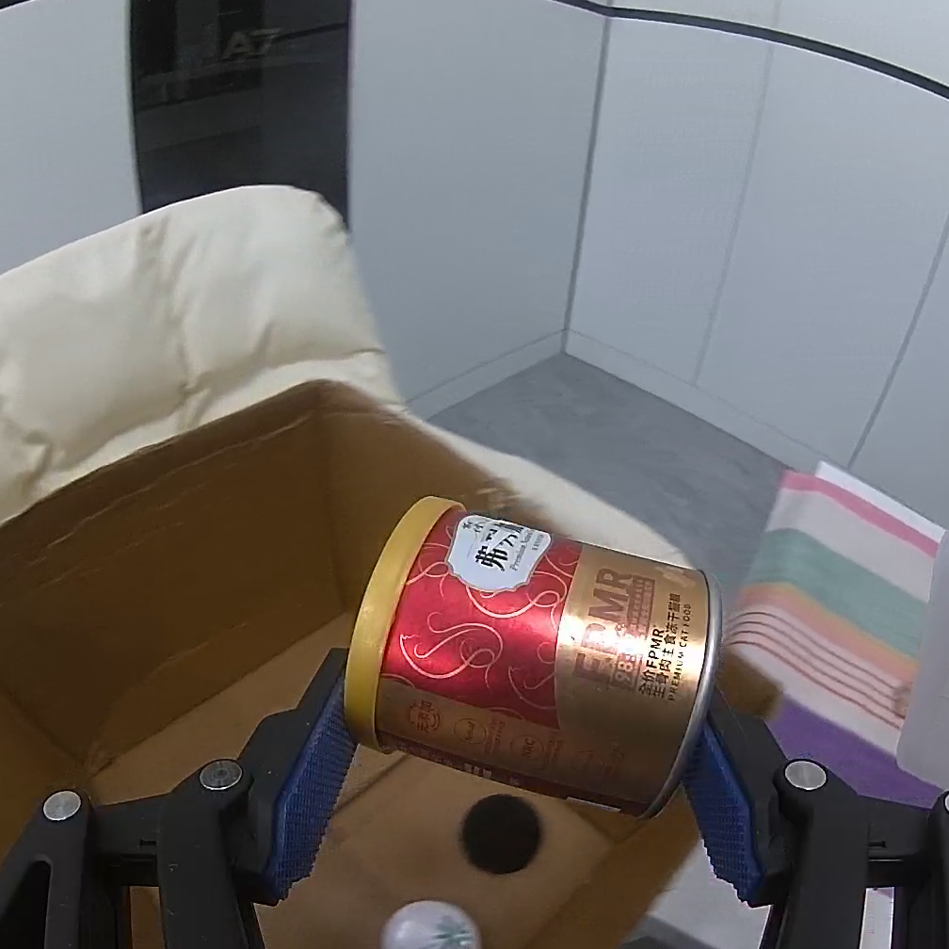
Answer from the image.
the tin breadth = 6.1 centimetres.
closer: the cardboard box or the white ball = The white ball.
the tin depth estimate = 9.3 centimetres.
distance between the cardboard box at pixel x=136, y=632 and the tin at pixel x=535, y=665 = 33.1 centimetres.
